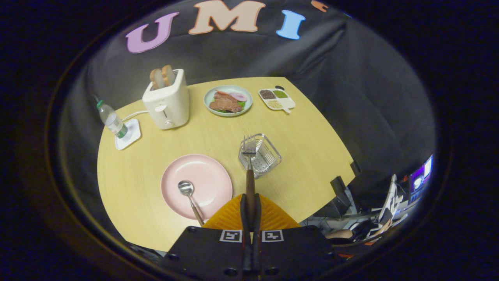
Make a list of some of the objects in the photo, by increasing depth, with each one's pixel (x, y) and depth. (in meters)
- bread slice: [168, 77]; 0.291 m
- silver spoon: [186, 187]; 0.299 m
- white toaster: [168, 107]; 0.303 m
- pink plate: [211, 182]; 0.330 m
- metal wire basket: [267, 157]; 0.376 m
- cooked meat: [223, 104]; 0.450 m
- light green plate: [208, 96]; 0.488 m
- white divided tray: [284, 104]; 0.558 m

